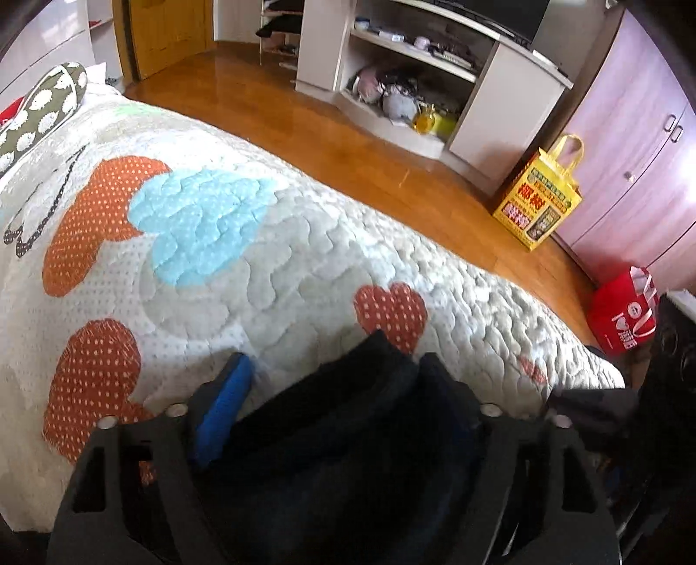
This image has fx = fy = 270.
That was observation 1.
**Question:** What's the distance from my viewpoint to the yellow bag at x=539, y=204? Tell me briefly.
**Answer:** Maybe 744 millimeters.

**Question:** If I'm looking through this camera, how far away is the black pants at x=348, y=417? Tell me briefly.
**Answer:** About 90 millimeters.

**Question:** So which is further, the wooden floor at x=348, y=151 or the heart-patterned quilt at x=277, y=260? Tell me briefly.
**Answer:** The wooden floor, by depth.

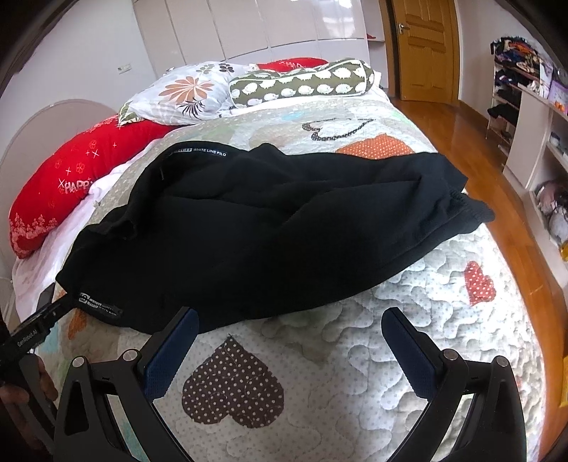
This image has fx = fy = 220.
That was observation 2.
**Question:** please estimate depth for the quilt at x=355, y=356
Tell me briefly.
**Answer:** 125 millimeters or so.

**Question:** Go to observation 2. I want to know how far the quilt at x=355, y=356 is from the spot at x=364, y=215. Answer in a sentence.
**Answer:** They're about 89 millimeters apart.

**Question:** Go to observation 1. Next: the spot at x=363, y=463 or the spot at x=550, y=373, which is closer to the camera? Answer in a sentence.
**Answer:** The spot at x=363, y=463 is nearer.

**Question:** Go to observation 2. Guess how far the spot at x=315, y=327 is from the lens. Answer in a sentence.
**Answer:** That's 147 millimeters.

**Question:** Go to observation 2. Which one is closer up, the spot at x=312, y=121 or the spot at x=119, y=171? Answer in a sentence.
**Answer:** It's the spot at x=312, y=121.

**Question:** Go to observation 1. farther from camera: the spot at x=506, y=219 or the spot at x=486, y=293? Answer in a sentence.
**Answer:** It would be the spot at x=506, y=219.

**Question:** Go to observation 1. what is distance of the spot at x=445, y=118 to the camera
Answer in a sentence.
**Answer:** It's 923 millimeters away.

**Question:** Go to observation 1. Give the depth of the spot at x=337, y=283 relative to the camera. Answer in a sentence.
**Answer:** That's 139 millimeters.

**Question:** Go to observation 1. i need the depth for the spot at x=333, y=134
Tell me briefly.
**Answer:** Somewhere near 1046 millimeters.

